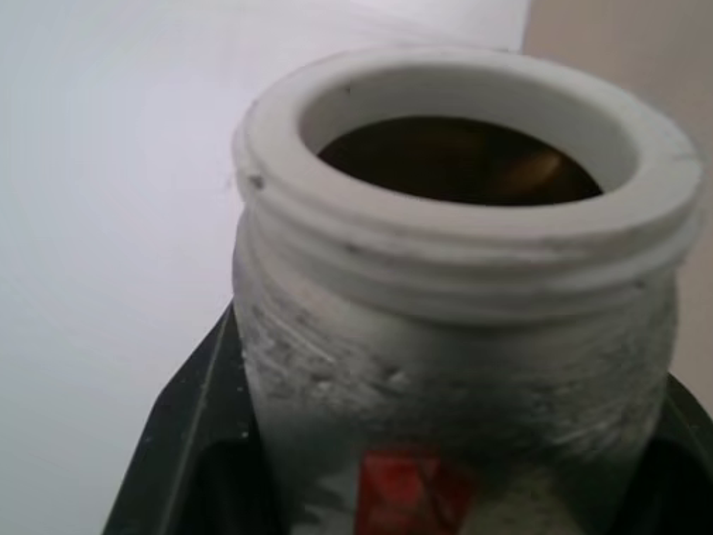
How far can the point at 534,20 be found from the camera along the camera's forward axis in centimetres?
63.2

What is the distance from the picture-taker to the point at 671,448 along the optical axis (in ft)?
0.209

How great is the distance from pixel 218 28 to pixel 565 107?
54.5cm

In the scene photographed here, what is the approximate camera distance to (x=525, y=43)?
0.644m

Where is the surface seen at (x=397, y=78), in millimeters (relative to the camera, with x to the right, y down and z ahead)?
(5, -21, 62)

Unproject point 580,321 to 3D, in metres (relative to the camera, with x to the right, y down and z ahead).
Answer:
(0.023, 0.005, 0.056)

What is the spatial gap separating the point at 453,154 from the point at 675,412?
0.041m

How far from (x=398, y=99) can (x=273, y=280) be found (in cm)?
2.6

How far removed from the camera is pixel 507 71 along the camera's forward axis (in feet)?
0.200

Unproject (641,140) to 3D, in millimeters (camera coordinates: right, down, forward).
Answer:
(30, -13, 58)

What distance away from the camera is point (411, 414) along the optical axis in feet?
0.183

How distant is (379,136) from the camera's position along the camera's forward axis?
0.218 ft

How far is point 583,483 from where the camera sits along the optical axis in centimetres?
6.1

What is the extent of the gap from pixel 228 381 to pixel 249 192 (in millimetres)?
25

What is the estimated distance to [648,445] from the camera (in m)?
0.065

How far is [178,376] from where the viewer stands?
6.8cm

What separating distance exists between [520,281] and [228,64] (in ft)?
1.761
